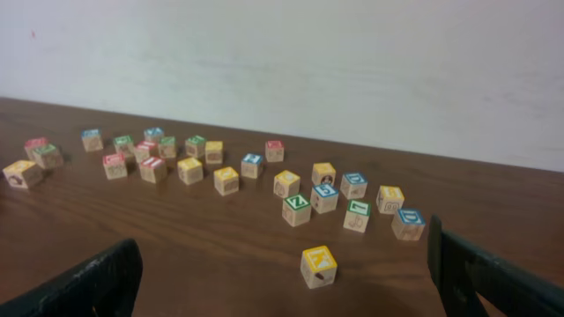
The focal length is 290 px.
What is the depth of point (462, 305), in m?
0.08
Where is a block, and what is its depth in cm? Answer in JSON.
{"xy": [318, 268], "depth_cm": 30.6}
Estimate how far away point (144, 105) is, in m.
0.68
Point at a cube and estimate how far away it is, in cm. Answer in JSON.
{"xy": [408, 223], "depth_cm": 37.4}
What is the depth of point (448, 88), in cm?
53.7
